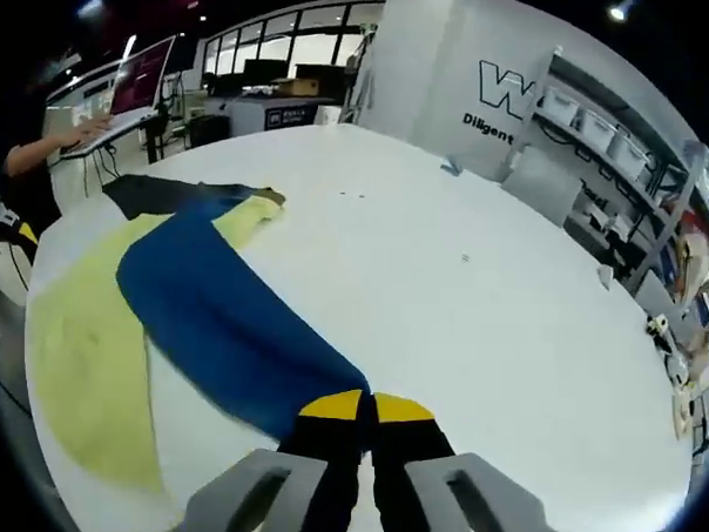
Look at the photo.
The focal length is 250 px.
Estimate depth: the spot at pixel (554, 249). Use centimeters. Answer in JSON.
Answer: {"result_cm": 41.6}
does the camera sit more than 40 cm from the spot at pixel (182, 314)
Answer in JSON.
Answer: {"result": false}
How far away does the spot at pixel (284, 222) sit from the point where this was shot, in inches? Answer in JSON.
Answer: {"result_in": 12.7}
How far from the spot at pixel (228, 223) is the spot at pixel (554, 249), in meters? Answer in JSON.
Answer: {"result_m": 0.608}
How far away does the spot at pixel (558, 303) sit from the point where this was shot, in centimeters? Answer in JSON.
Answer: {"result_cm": 28.1}
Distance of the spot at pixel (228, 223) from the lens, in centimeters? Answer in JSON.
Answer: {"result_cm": 27.5}
